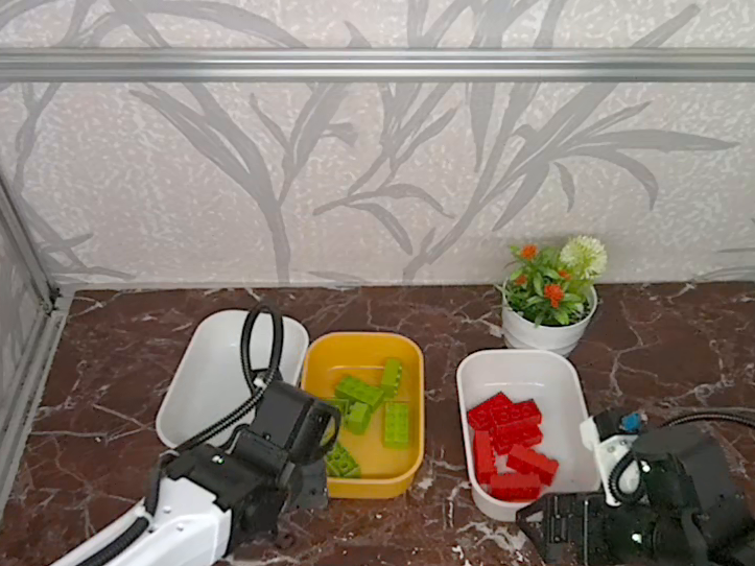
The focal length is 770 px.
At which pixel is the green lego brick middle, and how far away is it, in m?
(398, 432), 1.033 m
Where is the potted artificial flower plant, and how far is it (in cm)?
(548, 298), 101.7 cm
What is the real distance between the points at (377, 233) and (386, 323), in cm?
14.1
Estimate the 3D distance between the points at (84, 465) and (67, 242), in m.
0.375
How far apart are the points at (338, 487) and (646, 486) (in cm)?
45.0
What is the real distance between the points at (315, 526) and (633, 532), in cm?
42.7
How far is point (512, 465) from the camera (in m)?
1.015
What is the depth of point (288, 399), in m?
0.663
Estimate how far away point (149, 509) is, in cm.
54.2
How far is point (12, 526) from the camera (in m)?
0.972
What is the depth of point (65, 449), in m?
1.044
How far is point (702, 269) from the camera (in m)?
1.266
